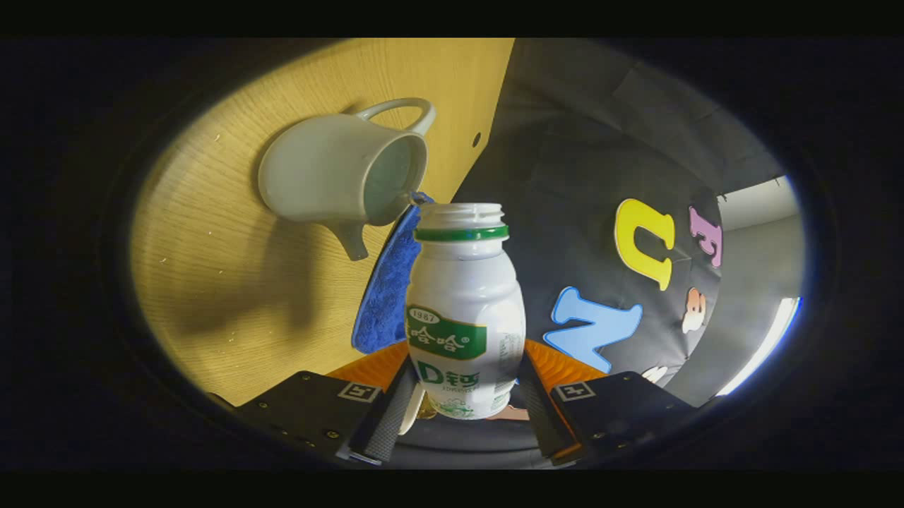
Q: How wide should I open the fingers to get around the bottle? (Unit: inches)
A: 2.1 inches
